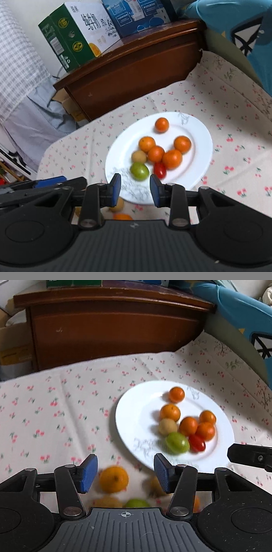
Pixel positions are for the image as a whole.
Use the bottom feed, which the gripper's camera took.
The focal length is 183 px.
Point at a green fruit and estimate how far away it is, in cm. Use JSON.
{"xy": [177, 442], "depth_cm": 24.1}
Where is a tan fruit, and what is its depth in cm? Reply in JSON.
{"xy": [167, 427], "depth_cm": 25.8}
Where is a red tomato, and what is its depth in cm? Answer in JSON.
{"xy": [196, 443], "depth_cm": 25.1}
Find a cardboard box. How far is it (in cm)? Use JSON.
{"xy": [8, 342], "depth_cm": 43.1}
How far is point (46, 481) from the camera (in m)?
0.085
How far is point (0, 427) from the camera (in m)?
0.243
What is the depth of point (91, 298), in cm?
31.4
